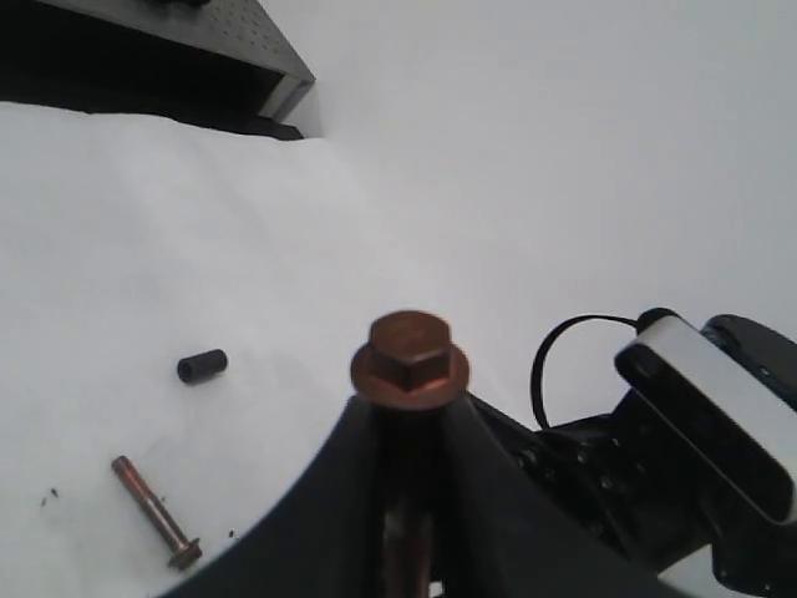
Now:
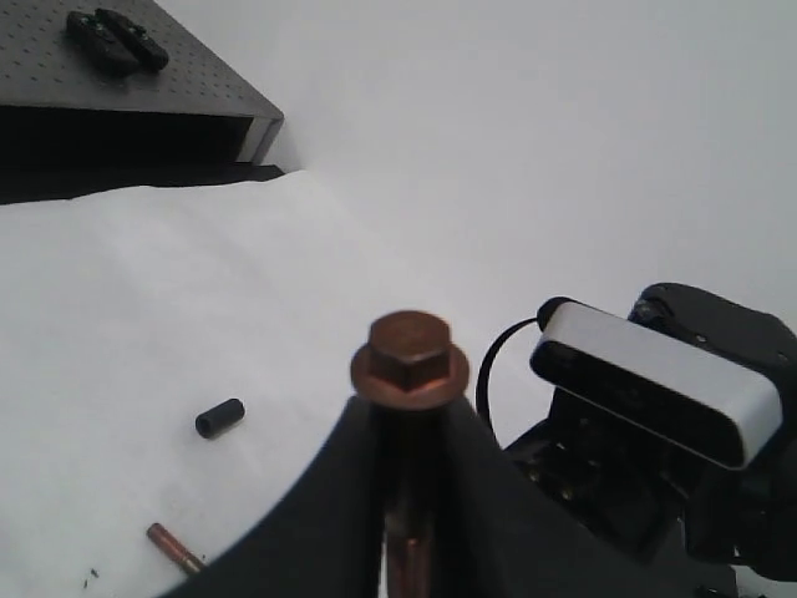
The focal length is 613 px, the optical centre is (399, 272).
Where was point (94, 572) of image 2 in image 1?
[54, 491]
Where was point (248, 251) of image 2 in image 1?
[256, 205]
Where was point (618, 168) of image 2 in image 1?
[636, 202]
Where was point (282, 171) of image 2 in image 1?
[301, 134]
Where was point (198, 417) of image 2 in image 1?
[181, 361]
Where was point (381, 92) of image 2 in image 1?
[418, 77]
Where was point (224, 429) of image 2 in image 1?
[206, 377]
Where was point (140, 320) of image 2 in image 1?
[139, 251]
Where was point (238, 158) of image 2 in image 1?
[260, 112]
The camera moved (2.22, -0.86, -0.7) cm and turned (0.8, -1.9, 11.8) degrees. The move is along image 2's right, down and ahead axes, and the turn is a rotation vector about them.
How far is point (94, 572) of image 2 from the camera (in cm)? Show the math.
In image 1: (54, 491)
Lens distortion: small
With the camera's turn undone = (54, 491) rotated by (-0.8, 1.9, -11.8) degrees = (130, 560)
Disparity in x = 130 - 94 = 36 px
Pixels from centre = 130 - 399 = -269 px
Depth = (focal length * move right - pixels from centre * move ahead) / disparity = (613 * 2.22 - (-269) * (-0.7)) / 36 = (1360.86 - 188.3) / 36 = 1172.56 / 36 = 32.6 cm
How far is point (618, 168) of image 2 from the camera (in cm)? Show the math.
In image 1: (636, 202)
Lens distortion: small
With the camera's turn undone = (636, 202) rotated by (-0.8, 1.9, -11.8) degrees = (640, 160)
Disparity in x = 640 - 618 = 22 px
Pixels from centre = 640 - 399 = 241 px
Depth = (focal length * move right - pixels from centre * move ahead) / disparity = (613 * 2.22 - 241 * (-0.7)) / 22 = (1360.86 - (-168.7)) / 22 = 1529.56 / 22 = 69.5 cm
